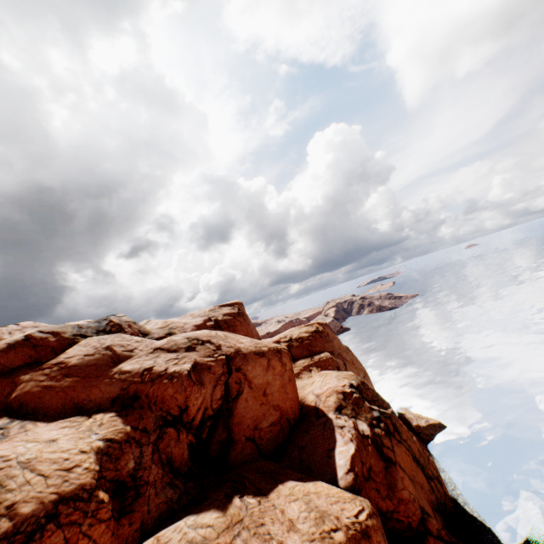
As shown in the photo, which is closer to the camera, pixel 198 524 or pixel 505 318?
pixel 198 524

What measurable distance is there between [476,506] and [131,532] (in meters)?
33.1

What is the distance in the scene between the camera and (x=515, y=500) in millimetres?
27109

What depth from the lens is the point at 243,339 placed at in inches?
1188

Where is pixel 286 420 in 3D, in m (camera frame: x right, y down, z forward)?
(1.37, 14.46, 26.52)

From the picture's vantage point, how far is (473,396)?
45.5 meters

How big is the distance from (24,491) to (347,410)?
922 inches

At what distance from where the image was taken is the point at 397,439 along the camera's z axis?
25.5m

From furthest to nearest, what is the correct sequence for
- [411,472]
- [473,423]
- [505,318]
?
[505,318] > [473,423] > [411,472]

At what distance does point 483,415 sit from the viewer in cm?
4038

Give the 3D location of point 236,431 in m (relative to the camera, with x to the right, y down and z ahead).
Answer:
(-3.07, 13.89, 23.70)

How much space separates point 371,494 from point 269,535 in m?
10.0

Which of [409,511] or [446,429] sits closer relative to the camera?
[409,511]

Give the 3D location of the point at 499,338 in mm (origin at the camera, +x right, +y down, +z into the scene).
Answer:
(52481, 15401, 62781)

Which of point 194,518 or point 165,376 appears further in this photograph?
point 165,376

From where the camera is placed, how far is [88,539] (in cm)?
1205

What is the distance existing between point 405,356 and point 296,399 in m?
54.7

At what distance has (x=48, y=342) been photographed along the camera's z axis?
23047 mm

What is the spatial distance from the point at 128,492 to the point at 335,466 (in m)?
14.1

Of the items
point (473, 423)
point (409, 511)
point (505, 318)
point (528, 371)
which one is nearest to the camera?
point (409, 511)

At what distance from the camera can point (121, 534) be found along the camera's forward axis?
1389 cm

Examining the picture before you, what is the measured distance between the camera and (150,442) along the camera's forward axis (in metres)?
18.3

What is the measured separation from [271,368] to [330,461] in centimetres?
940
